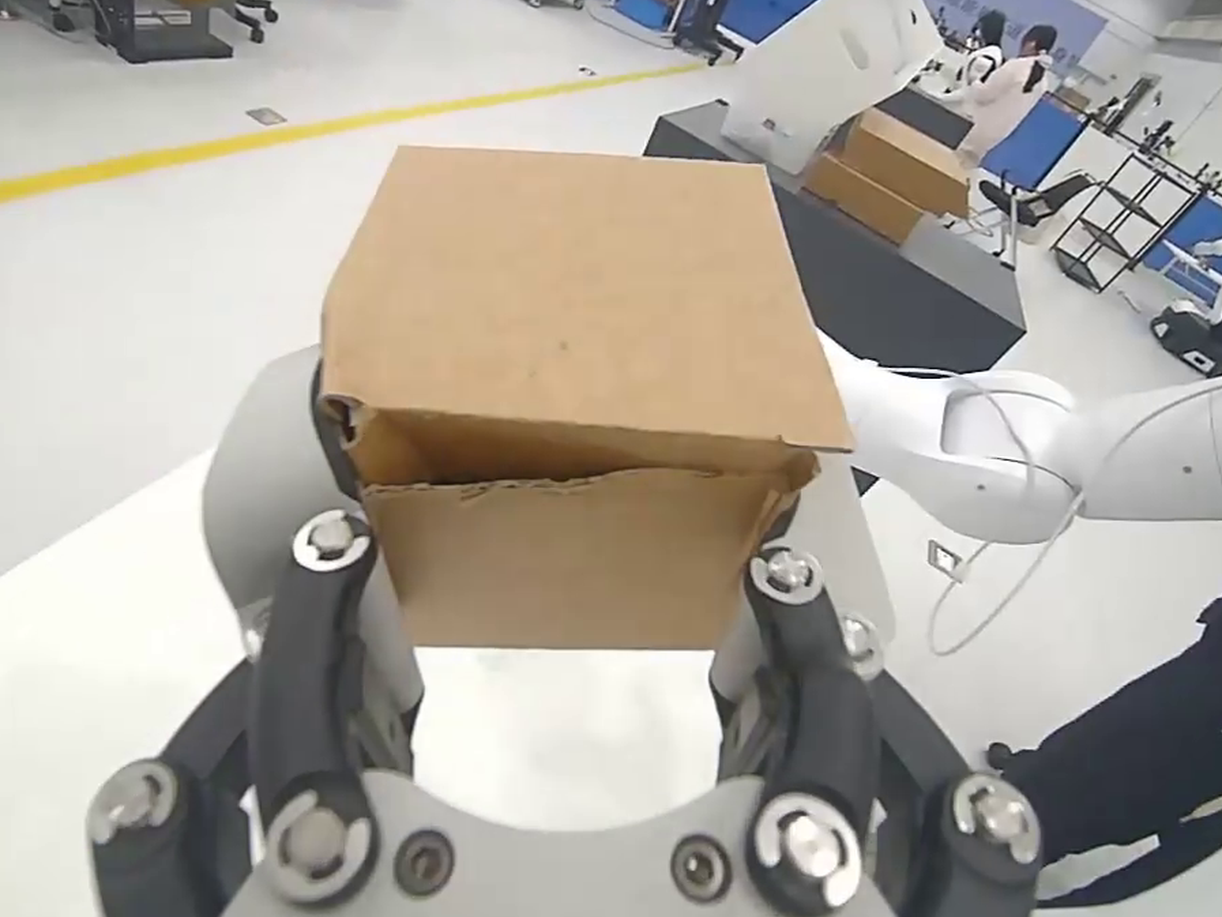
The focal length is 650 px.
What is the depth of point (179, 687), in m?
0.475
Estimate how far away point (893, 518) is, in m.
2.160
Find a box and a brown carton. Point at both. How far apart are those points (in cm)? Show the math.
Box: pixel (579, 389), depth: about 9.5 cm
Brown carton: pixel (883, 149), depth: about 111.8 cm
Offset across the image: about 71.8 cm
Depth offset = 111.8 - 9.5 = 102.3 cm
Total distance = sqrt(offset across the image^2 + depth offset^2) = sqrt(71.8^2 + 102.3^2) = 125.0 cm
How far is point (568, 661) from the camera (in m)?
0.603
